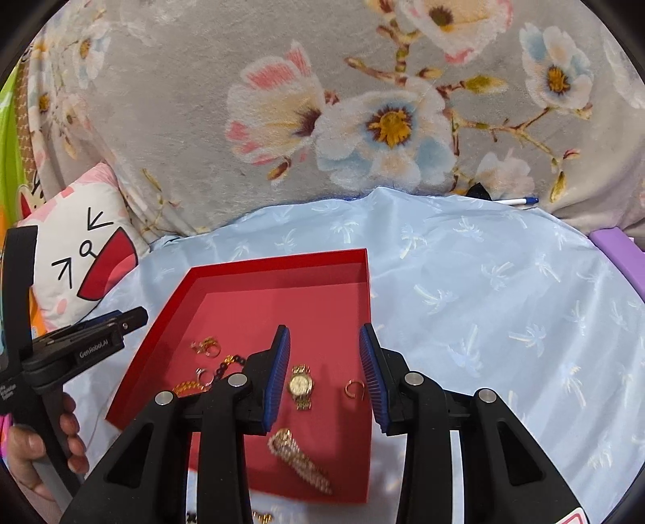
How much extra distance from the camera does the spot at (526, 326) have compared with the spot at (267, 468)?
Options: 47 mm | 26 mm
47 mm
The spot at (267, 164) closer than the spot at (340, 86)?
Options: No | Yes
No
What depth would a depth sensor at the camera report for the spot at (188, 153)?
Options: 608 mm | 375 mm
375 mm
